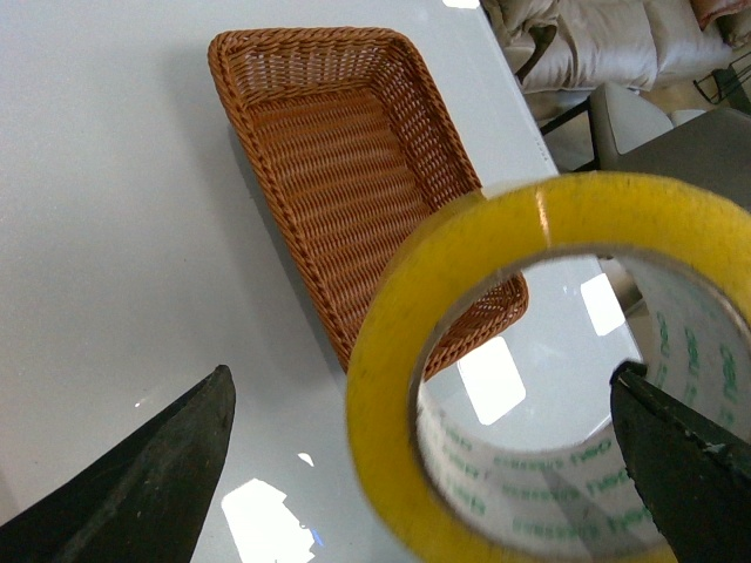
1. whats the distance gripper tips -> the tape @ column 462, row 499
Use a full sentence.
The straight-line distance between the gripper tips and the tape @ column 462, row 499 is 4.1 cm.
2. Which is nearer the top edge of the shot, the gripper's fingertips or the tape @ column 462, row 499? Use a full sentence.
The gripper's fingertips are nearer the top of the shot than the tape @ column 462, row 499.
